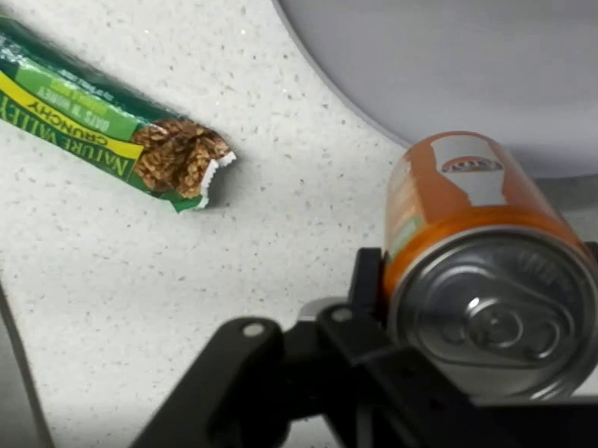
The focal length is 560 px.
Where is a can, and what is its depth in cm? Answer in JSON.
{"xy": [493, 282], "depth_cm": 13.7}
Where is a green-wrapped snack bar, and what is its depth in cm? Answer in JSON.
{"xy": [11, 73], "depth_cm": 24.5}
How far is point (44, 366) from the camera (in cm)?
34.6
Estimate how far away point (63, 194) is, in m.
0.296
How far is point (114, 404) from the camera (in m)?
0.356
